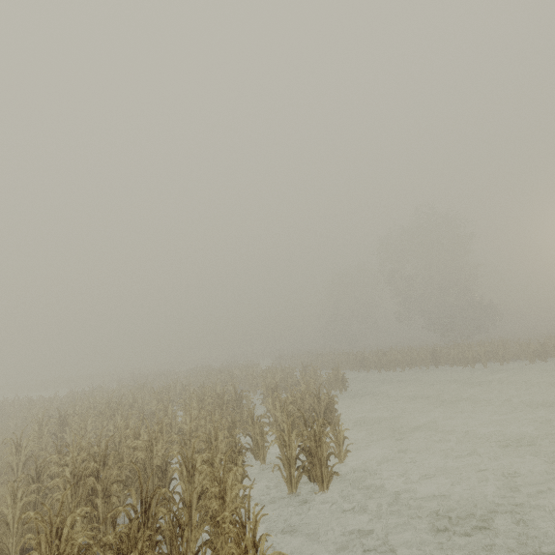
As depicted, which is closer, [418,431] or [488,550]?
[488,550]

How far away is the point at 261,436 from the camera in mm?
9833

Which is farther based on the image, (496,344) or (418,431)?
(496,344)

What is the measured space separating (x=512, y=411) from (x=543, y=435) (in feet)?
9.68

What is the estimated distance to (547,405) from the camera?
13492mm

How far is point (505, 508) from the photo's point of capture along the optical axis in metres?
6.72

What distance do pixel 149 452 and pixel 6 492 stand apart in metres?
4.17

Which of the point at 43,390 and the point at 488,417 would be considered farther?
the point at 43,390

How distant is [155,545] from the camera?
4.56 metres

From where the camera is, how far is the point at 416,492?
299 inches

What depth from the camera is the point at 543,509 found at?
21.6 feet

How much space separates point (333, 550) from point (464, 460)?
18.1 feet

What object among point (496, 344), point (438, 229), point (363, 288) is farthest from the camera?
point (363, 288)

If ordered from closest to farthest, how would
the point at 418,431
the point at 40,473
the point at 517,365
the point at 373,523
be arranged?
the point at 373,523 → the point at 40,473 → the point at 418,431 → the point at 517,365

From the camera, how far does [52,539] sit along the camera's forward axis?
3.95 metres

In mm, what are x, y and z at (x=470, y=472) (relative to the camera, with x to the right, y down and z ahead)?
(5140, 5232, 8403)

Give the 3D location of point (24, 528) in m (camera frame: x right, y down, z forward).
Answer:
(-5.25, 5.22, 6.17)

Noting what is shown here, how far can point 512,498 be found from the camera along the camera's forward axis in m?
7.06

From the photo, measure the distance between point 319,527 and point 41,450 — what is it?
10.2m
